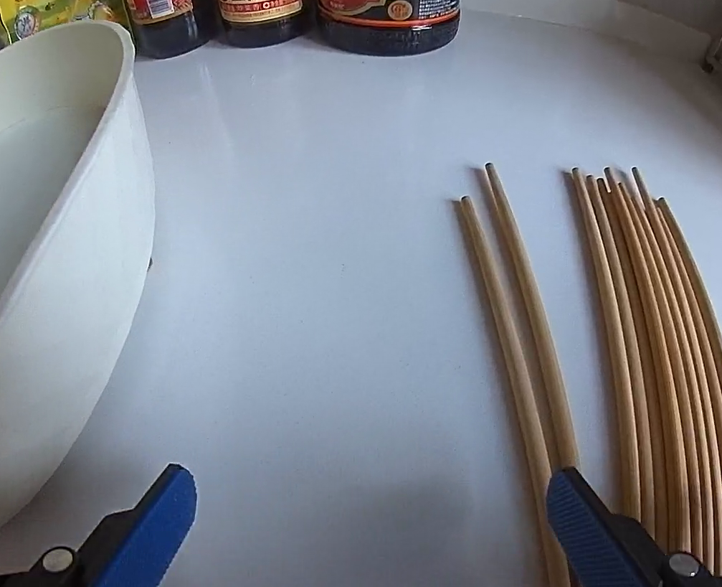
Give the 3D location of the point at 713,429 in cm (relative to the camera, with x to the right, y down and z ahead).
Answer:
(14.9, 5.2, 13.4)

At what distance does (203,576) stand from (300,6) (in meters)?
0.330

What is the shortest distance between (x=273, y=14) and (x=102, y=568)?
31.3cm

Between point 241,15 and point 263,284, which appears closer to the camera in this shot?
point 263,284

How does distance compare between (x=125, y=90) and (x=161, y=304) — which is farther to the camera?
(x=161, y=304)

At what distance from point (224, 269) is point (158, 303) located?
1.24 inches

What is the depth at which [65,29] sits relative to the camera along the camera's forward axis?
0.172m

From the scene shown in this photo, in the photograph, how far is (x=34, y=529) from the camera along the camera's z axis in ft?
0.397

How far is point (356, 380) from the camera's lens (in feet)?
0.505

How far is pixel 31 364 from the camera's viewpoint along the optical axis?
9.2cm

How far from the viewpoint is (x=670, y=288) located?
0.550 feet

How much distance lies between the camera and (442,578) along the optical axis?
0.118m

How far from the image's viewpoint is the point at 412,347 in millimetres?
160

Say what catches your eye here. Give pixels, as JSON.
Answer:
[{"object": "white basin", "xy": [15, 268]}]

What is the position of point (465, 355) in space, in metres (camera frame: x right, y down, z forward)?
(0.039, 0.023, 0.158)

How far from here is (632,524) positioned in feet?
0.234

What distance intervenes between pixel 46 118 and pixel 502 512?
1.066 ft

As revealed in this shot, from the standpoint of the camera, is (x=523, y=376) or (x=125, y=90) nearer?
(x=125, y=90)
